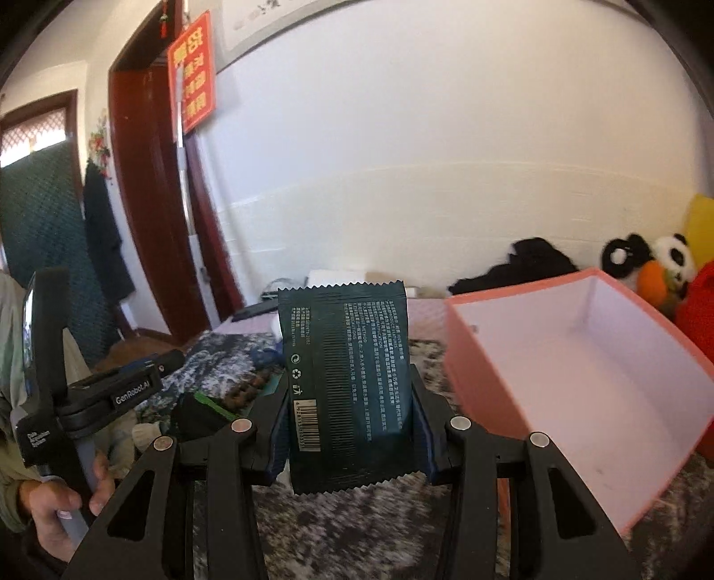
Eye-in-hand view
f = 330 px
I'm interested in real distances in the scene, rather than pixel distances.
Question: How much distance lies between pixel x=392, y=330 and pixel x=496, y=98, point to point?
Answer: 63 centimetres

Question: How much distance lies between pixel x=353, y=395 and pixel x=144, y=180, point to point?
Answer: 192 centimetres

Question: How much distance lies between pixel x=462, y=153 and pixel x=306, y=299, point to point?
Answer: 60 centimetres

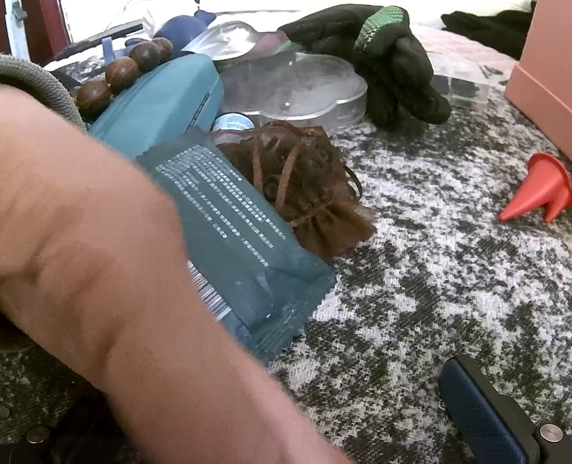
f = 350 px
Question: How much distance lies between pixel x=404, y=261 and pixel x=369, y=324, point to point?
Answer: 3 centimetres

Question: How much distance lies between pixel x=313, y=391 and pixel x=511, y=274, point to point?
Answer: 10 centimetres

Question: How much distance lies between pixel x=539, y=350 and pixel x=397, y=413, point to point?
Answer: 6 centimetres

